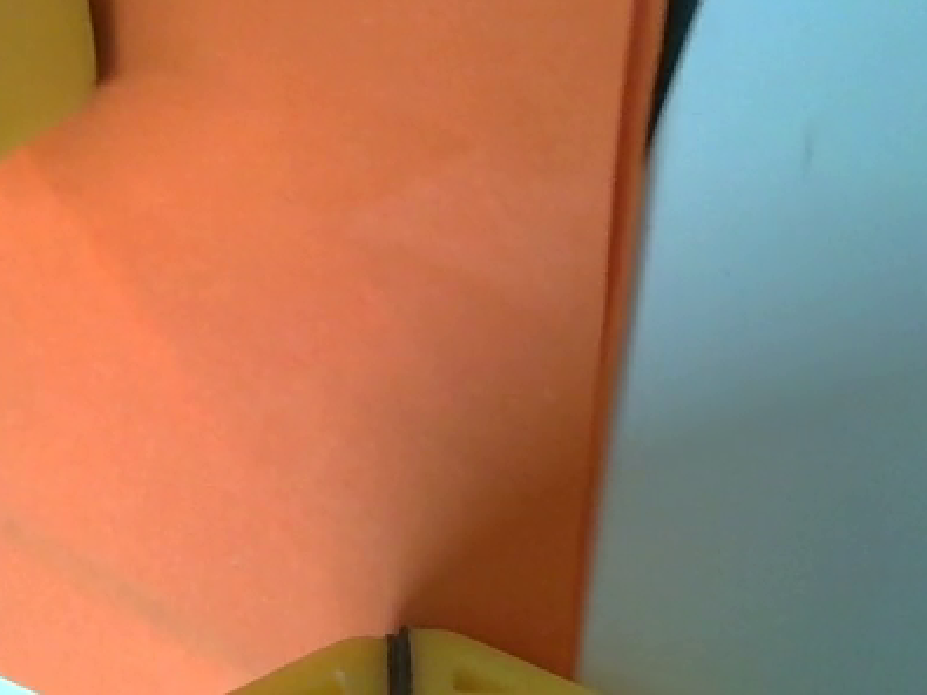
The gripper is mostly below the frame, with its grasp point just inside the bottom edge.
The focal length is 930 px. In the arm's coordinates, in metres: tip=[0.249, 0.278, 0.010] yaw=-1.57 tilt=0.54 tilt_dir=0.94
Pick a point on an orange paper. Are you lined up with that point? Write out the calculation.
Orange paper: pixel (254, 360)
Going straight down, the gripper lands at: (414, 677)
Gap right in the picture ≈ -0.017 m
Gap up in the picture ≈ 0.032 m
Picture right, in the arm's axes = (cos(yaw), sin(yaw)) = (cos(-1.57), sin(-1.57)) = (0.001, -1.000)
Picture up, in the arm's axes = (-sin(yaw), cos(yaw)) = (1.000, 0.001)
Move = gap right × picture right + gap up × picture up = -0.017 × (0.001, -1.000) + 0.032 × (1.000, 0.001) = (0.032, 0.017) m
Goal = tip + move = (0.249, 0.278) + (0.032, 0.017) = (0.281, 0.295) m
Distance to move = √(0.032² + 0.017²) = 0.036 m
Lined up (within 0.02 m)? 0.036 ≥ 0.02, so no
